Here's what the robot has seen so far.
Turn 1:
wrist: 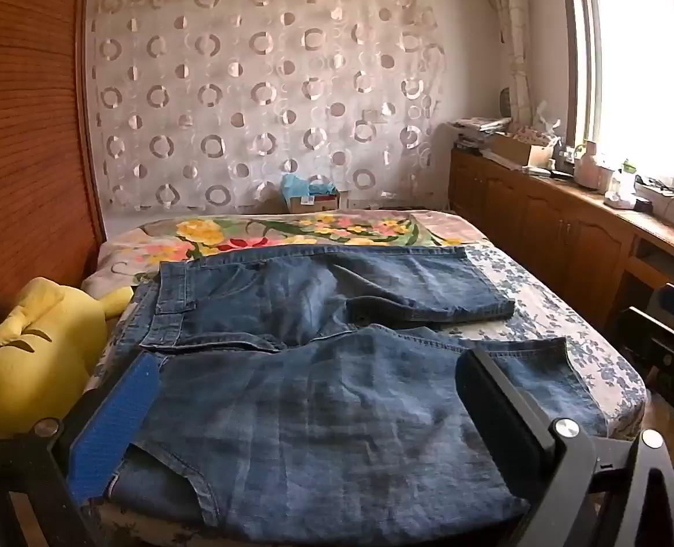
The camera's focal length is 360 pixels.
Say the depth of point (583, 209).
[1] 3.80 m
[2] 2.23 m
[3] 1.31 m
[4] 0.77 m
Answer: 3
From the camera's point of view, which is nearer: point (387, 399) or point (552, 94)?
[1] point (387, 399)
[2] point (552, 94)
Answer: 1
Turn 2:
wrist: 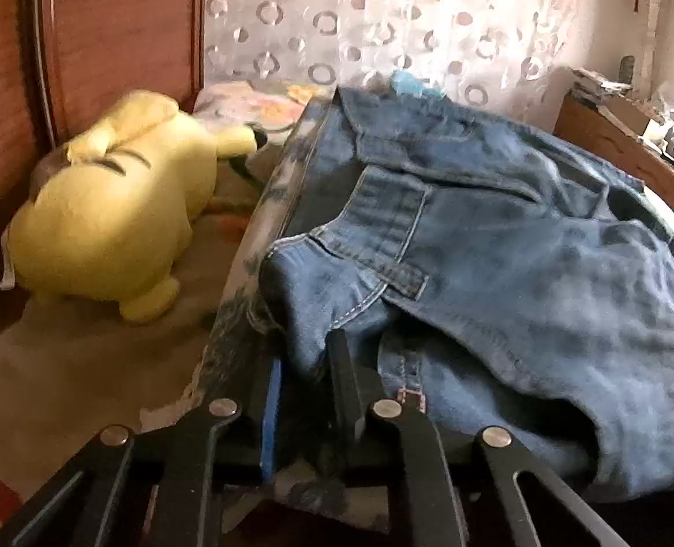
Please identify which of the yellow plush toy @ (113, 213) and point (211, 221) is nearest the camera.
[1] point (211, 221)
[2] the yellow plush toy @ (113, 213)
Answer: 2
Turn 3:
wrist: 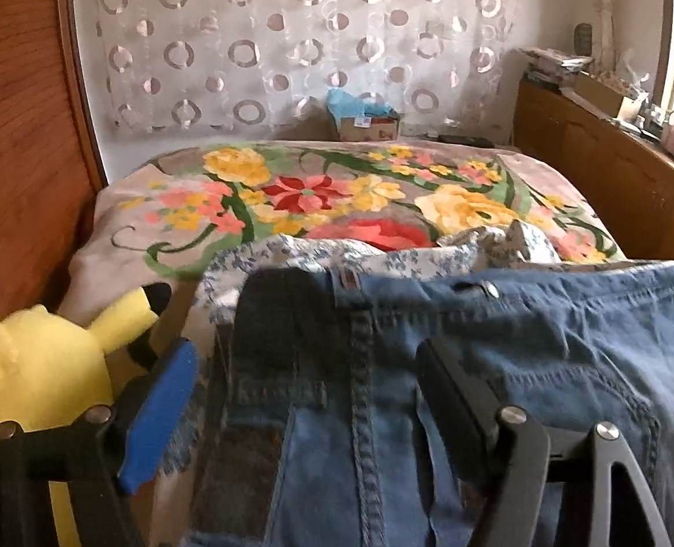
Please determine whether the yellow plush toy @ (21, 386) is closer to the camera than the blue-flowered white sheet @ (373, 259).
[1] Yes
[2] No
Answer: 1
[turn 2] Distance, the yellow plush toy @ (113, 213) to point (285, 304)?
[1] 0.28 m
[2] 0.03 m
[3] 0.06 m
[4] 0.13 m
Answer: 1
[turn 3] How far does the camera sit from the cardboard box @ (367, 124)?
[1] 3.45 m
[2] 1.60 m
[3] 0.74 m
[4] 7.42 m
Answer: 2
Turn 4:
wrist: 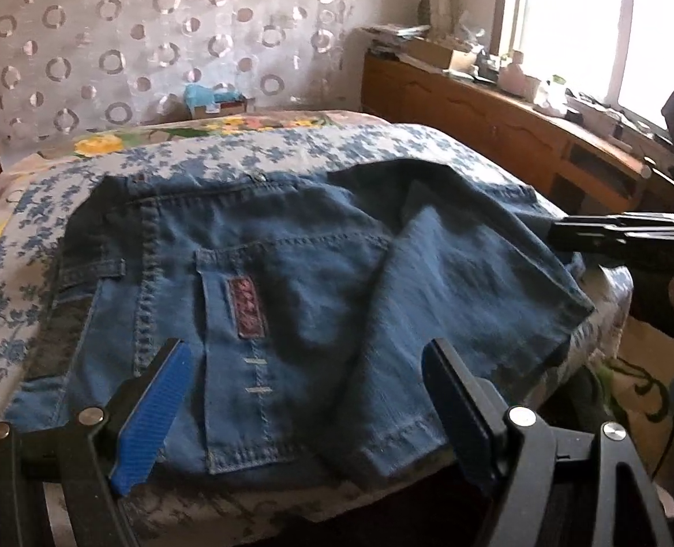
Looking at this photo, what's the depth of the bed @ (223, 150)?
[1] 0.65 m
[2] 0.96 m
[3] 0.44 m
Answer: 3
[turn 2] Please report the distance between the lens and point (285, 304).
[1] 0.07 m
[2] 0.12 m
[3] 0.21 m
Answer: 2
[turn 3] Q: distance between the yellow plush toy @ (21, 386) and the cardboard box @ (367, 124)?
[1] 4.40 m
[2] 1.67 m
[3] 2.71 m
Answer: 2
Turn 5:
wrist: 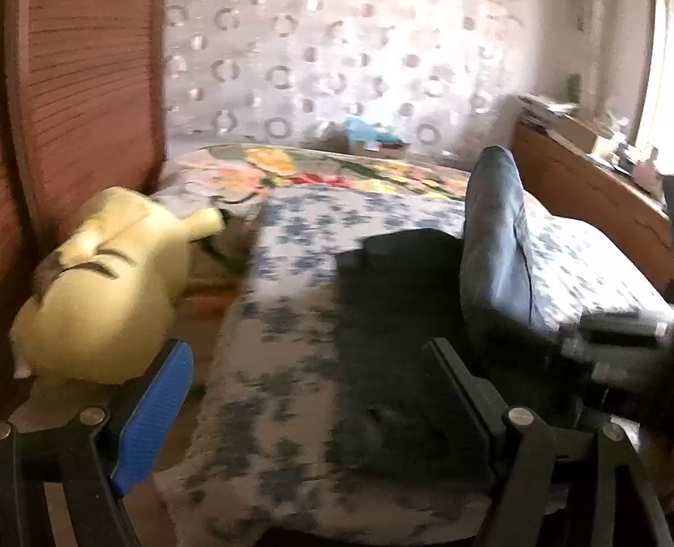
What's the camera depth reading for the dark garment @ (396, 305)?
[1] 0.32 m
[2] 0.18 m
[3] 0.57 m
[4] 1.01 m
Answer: 1
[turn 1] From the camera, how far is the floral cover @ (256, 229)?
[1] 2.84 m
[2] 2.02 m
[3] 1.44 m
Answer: 3
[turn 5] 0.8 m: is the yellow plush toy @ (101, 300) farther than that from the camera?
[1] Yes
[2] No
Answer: 2
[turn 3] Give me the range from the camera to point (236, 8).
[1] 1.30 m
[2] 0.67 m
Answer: 1
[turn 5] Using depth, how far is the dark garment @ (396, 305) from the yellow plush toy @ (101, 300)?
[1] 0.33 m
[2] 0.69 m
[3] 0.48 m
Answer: 1
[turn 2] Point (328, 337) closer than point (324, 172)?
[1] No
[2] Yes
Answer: 2
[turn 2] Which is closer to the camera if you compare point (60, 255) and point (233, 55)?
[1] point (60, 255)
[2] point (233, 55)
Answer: 1
